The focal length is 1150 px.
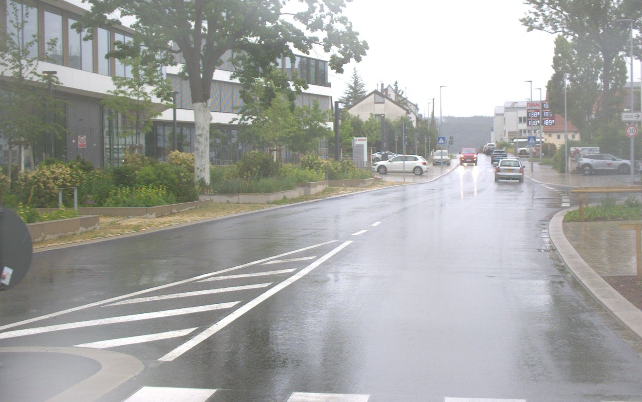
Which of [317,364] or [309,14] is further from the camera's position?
[309,14]

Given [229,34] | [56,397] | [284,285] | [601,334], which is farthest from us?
[229,34]

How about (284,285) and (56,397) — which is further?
(284,285)

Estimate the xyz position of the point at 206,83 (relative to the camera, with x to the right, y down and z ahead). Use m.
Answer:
(-3.83, -3.82, 39.10)

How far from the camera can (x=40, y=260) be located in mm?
8142

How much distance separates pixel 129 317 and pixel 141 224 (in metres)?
12.6

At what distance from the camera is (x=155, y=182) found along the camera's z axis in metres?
31.1

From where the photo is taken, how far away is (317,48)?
133 ft

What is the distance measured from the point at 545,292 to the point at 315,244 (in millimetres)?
7682

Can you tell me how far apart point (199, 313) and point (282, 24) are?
1241 inches

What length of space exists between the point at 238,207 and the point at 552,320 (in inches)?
731

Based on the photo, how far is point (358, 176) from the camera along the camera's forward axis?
180 feet

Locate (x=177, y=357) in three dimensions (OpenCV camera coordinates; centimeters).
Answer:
(-106, 119, 856)

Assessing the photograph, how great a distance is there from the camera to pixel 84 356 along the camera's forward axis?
329 inches

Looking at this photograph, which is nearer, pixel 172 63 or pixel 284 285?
pixel 284 285

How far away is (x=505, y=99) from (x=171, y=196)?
1828cm

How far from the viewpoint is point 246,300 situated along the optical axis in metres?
11.8

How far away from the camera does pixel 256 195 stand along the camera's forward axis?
35.7 meters

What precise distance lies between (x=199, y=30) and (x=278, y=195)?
735 cm

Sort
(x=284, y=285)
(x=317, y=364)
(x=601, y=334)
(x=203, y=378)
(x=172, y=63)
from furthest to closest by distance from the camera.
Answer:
(x=172, y=63)
(x=284, y=285)
(x=601, y=334)
(x=317, y=364)
(x=203, y=378)

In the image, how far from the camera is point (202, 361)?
8369mm

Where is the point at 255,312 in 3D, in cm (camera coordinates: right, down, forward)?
(-60, 109, 1091)

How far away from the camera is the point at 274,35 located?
40108 millimetres
